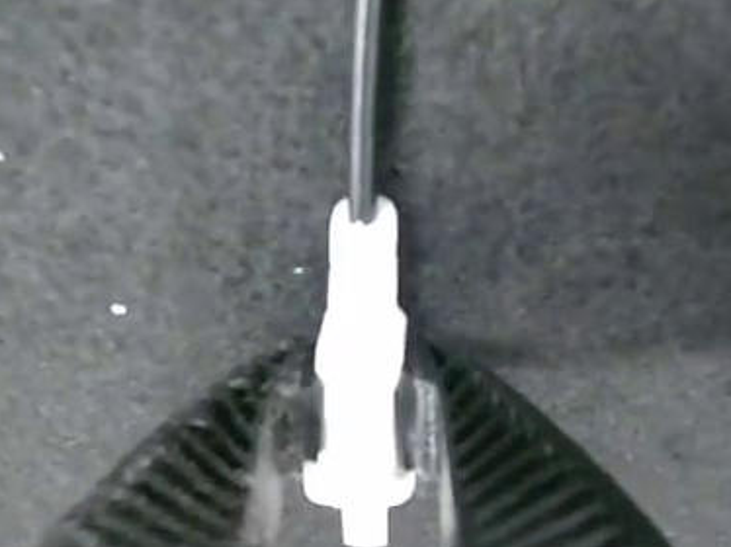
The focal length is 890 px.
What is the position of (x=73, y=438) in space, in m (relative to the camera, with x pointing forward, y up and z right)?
(0.147, -0.027, -0.047)

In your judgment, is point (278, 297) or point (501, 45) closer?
point (501, 45)

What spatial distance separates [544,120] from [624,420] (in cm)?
5.4

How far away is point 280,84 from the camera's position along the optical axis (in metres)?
0.095

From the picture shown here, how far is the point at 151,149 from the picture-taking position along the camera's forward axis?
0.104 metres

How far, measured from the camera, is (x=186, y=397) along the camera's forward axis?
13.6 centimetres

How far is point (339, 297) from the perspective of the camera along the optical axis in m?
0.109

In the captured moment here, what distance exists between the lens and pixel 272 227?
0.110 metres

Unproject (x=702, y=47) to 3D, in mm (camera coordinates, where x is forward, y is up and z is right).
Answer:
(86, 22, 33)

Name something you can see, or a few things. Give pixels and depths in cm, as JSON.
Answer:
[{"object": "white two-prong plug", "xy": [356, 360], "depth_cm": 11.3}]

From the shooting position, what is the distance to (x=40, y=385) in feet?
0.453

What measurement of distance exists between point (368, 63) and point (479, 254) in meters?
0.031

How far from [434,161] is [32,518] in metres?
0.112

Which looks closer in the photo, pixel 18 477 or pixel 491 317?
pixel 491 317

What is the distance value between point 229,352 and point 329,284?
22mm

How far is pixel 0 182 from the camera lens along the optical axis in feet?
0.362

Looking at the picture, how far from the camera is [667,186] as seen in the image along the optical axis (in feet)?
0.323

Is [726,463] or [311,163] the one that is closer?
[311,163]
